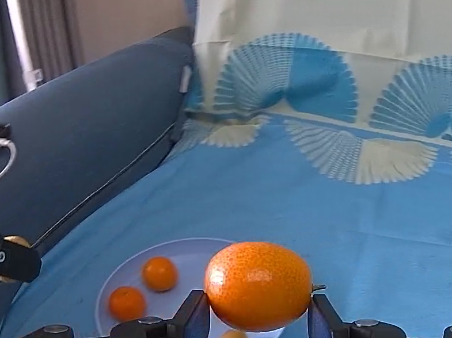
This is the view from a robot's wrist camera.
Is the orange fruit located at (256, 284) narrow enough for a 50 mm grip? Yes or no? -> Yes.
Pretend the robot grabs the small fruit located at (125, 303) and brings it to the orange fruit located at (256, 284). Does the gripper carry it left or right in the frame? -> Right.
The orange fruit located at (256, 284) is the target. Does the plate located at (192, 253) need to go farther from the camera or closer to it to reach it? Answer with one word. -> Closer.
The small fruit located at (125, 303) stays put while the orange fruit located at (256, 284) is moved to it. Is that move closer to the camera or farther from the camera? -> Farther.
